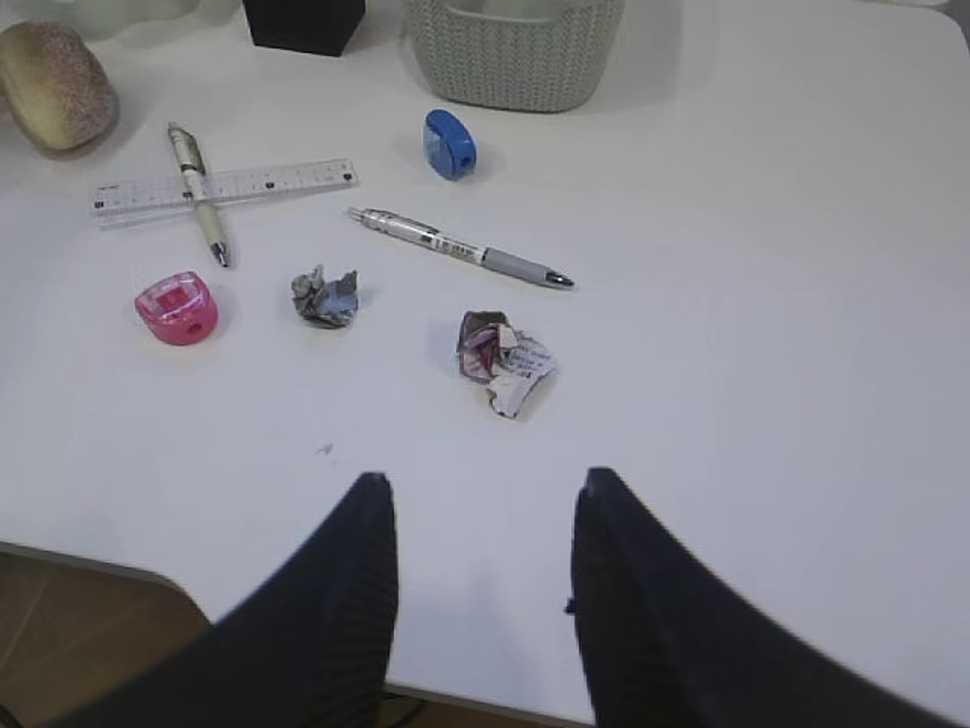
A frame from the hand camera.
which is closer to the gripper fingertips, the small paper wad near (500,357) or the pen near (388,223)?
the small paper wad
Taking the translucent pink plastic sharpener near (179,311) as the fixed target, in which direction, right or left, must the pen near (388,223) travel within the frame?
left
